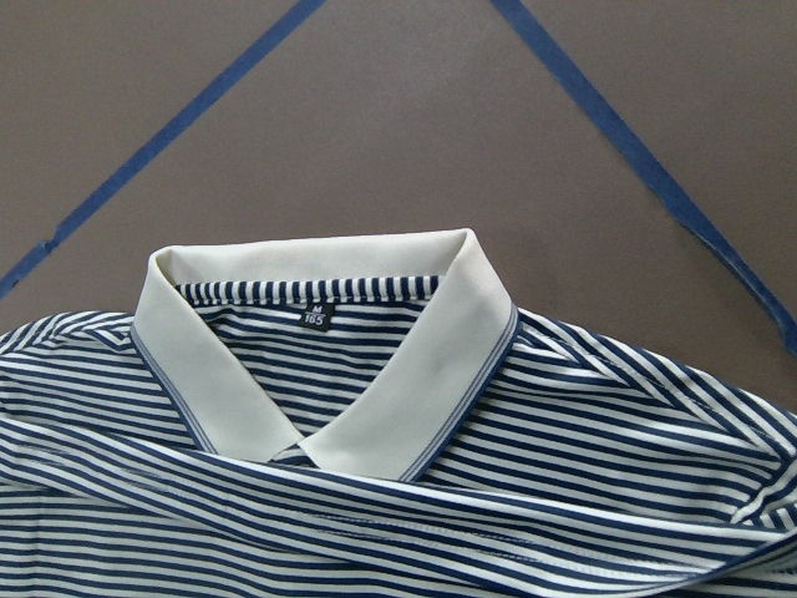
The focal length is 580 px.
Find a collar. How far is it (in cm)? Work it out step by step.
Position in the image: (391, 432)
Endpoints: (320, 238), (333, 470)
Apparent span = √((333 - 320)² + (470 - 238)²) = 232 px
Real span ≈ 10.7 cm
Distance from the camera = focal length × real span / apparent span = 580 × 10.7 / 232 = 26.8 cm
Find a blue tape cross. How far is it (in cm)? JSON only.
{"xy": [615, 131], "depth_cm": 24.5}
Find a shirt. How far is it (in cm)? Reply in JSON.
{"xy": [336, 416], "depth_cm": 27.2}
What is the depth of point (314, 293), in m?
0.27
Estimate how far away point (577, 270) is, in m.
0.25
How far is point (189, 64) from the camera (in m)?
0.30
